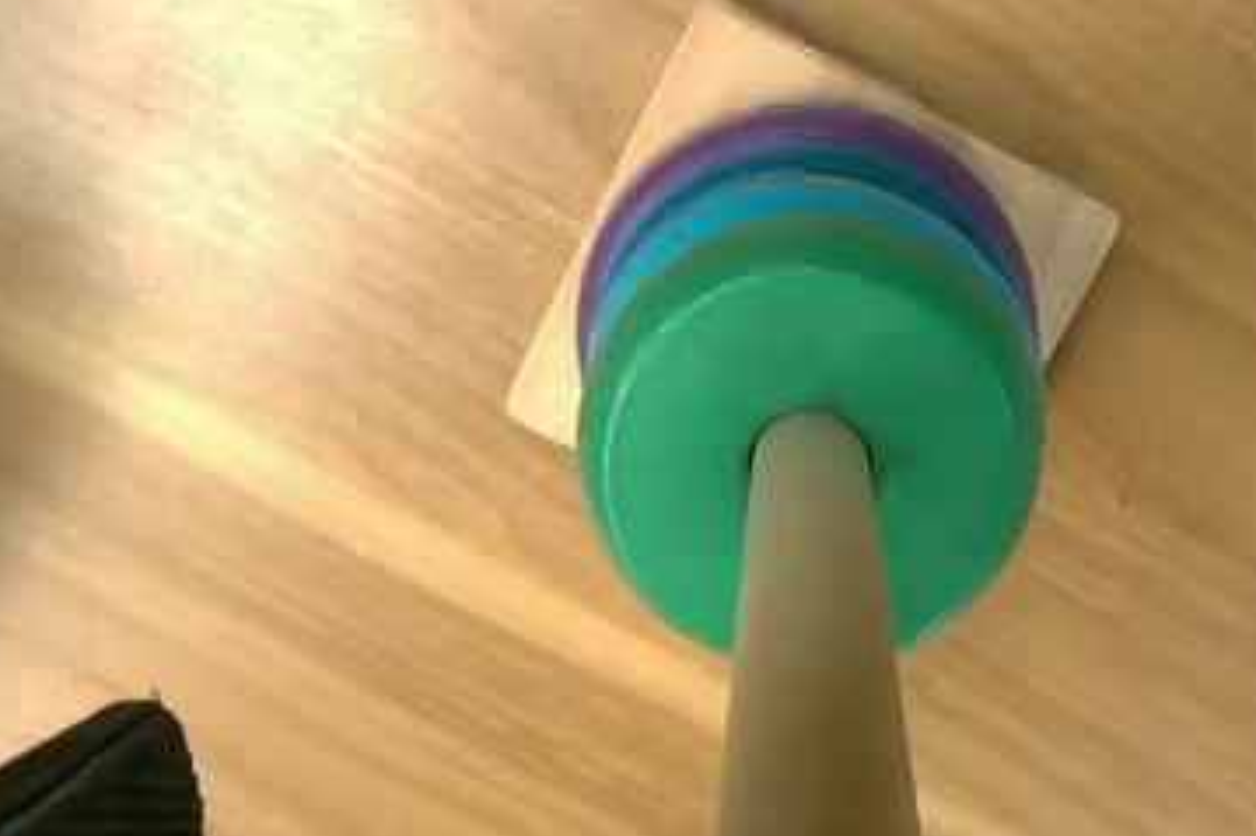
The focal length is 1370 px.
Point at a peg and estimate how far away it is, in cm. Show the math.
Location: (823, 729)
Edges: (725, 732), (904, 732)
Apparent size = 904 - 725 = 179 px
True size: about 1.3 cm
Depth = focal length * true size / apparent size = 1370 * 1.3 / 179 = 9.9 cm
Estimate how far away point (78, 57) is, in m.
0.253
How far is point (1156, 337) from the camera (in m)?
0.262
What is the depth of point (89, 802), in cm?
8.2
